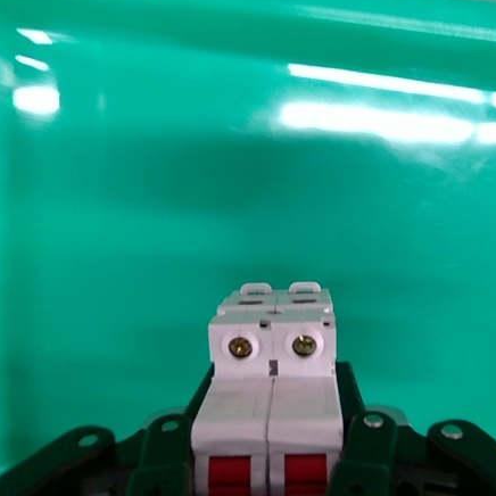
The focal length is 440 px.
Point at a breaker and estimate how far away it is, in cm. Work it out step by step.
Location: (271, 405)
Edge pixels: (207, 389), (338, 389)
Size in the image = 338 - 207 = 131 px
Actual size ≈ 3.7 cm
Depth = focal length × actual size / size in the image = 440 × 3.7 / 131 = 12.4 cm
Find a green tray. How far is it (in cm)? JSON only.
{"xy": [455, 234], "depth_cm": 18.7}
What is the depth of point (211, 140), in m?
0.18
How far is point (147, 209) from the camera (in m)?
0.19
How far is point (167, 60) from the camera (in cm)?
17.8
